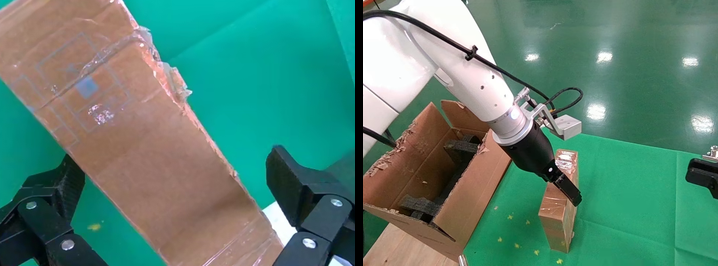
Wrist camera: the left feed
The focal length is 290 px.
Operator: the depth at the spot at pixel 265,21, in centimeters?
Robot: approx. 37.1cm
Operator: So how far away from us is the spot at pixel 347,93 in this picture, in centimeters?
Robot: approx. 44.1cm
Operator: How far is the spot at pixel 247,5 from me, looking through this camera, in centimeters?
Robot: approx. 35.8cm
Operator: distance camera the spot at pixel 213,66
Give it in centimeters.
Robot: approx. 36.6cm
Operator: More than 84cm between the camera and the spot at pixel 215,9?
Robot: no
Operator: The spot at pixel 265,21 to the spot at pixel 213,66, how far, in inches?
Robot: approx. 3.4in
